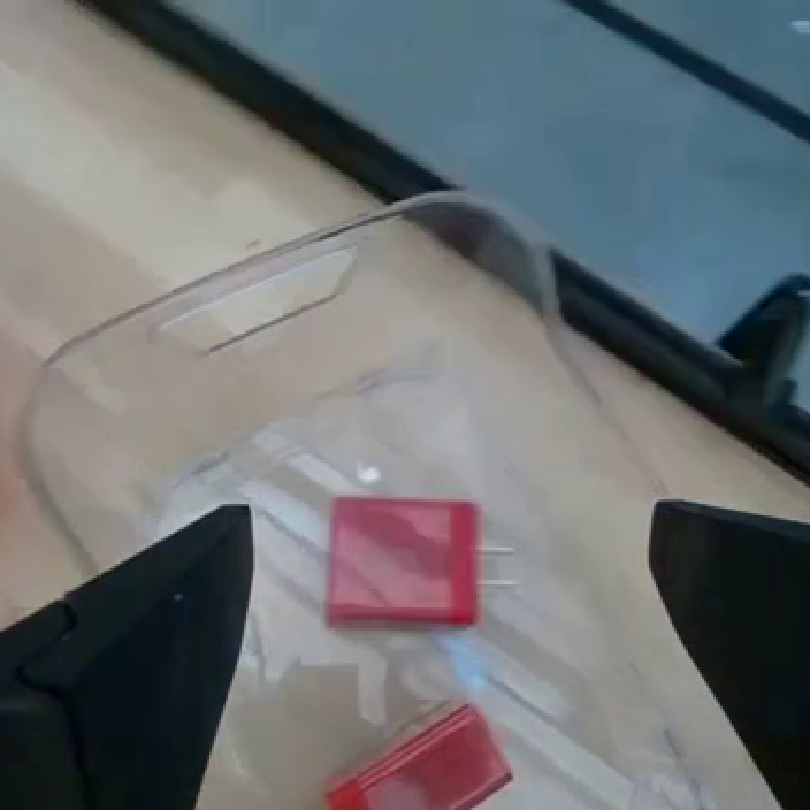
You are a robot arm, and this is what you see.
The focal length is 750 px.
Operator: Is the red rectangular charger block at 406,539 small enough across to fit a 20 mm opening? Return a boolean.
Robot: false
